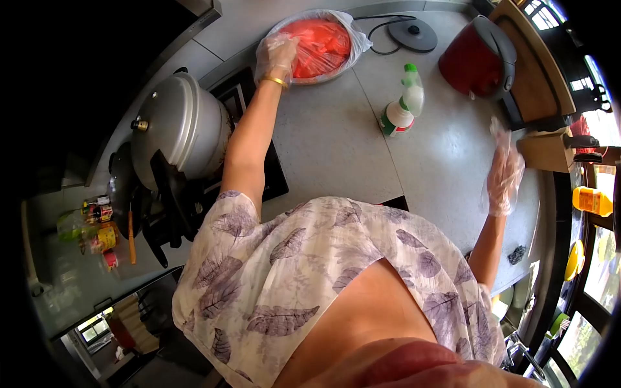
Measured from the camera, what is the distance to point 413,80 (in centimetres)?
25.0

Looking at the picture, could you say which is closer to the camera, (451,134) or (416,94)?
(416,94)

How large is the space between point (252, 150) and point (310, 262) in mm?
217

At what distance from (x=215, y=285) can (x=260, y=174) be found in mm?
217

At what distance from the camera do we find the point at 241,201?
0.250 meters

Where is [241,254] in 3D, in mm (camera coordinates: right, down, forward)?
(-86, 49, 192)

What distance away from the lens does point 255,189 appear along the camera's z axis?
12.06 inches

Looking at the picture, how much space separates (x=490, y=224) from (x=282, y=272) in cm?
36.7

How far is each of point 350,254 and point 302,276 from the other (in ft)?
0.181

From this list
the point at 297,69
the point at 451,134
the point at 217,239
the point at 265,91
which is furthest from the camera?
the point at 451,134

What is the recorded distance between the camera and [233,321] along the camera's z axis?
0.135m

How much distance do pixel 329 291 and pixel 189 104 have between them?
15.16 inches

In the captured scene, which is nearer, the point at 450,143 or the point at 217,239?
the point at 217,239

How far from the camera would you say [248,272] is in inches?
6.56

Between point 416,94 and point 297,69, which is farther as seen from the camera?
point 297,69

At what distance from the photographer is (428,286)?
0.183 metres

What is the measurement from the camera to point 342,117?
48.2cm

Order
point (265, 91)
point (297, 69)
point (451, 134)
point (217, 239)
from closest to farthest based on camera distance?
point (217, 239) < point (265, 91) < point (297, 69) < point (451, 134)

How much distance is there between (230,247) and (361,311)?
13.6cm

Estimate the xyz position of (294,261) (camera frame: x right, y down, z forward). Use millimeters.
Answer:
(-29, 52, 187)

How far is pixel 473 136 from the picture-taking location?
1.389 feet

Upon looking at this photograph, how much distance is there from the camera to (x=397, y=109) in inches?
13.38

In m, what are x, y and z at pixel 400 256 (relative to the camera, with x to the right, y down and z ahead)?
(0.085, 0.055, 0.207)
